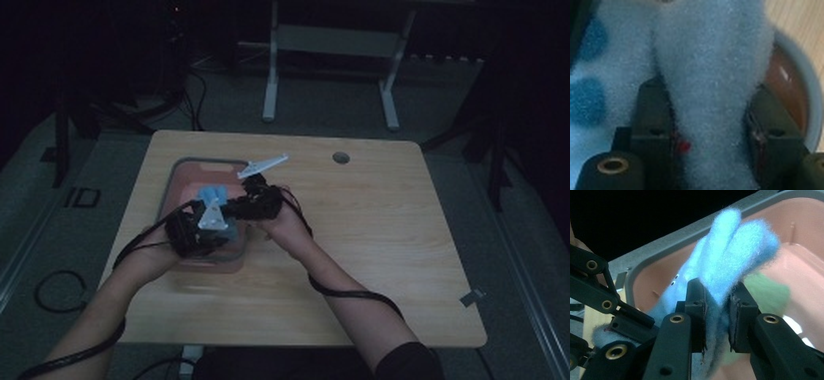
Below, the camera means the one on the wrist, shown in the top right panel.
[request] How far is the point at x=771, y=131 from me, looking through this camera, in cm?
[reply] 7.6 centimeters
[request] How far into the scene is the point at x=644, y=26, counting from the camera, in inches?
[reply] 3.8 inches
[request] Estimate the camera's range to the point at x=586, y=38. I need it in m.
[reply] 0.090 meters
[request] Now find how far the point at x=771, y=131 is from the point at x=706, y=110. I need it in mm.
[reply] 15 millimeters
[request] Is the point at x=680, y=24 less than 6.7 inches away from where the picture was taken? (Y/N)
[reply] Y
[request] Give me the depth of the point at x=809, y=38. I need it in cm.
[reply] 22.7 centimeters
